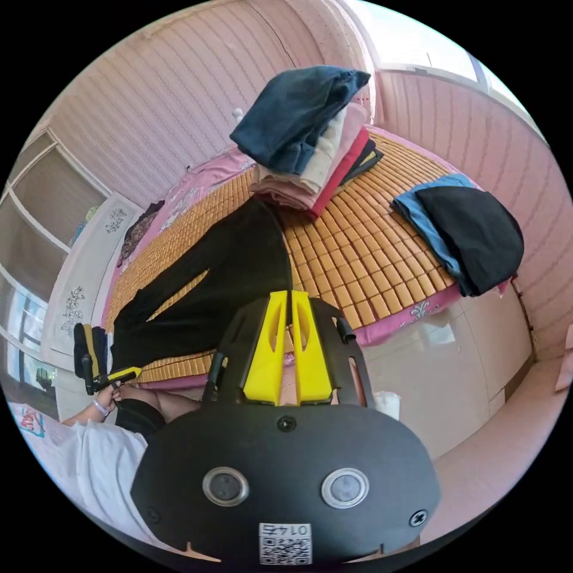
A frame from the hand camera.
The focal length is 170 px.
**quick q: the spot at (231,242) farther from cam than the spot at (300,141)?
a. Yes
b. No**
a.

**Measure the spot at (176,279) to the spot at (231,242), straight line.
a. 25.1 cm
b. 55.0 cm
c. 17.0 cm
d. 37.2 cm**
a.

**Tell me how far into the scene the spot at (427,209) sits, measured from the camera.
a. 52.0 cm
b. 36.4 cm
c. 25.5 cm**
c.

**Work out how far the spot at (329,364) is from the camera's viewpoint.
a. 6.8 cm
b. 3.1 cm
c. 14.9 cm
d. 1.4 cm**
a.

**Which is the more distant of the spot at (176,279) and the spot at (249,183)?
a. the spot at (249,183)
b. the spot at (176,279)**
a.

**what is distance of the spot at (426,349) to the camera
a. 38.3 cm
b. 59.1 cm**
b.

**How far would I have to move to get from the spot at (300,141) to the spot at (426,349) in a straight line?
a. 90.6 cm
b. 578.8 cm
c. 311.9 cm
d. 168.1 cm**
a.

